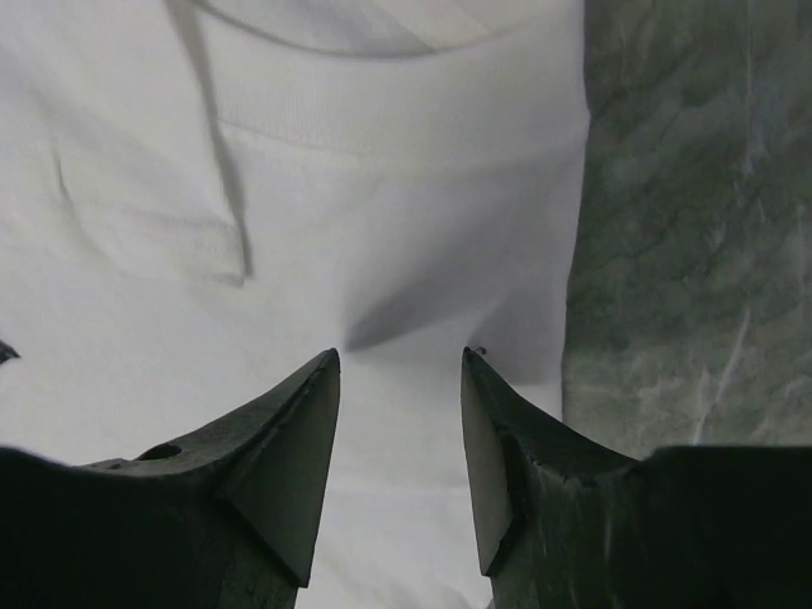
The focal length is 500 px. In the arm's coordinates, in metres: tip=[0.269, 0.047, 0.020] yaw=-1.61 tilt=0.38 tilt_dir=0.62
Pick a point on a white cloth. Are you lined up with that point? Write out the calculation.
White cloth: pixel (404, 190)
Spot straight below the gripper: (408, 342)
Offset right in the image ≈ 0.000 m
Offset up in the image ≈ 0.051 m
Image right, in the arm's axes = (cos(yaw), sin(yaw)) = (cos(-1.61), sin(-1.61)) = (-0.039, -0.999)
Image up, in the arm's axes = (-sin(yaw), cos(yaw)) = (0.999, -0.039)
Move = offset right × image right + offset up × image up = 0.000 × (-0.039, -0.999) + 0.051 × (0.999, -0.039) = (0.051, -0.002) m
Target = tip + move = (0.269, 0.047) + (0.051, -0.002) = (0.320, 0.045) m
Distance to move = √(0.051² + (-0.002)²) = 0.051 m
Lined up (within 0.02 m)? 0.051 ≥ 0.02, so no
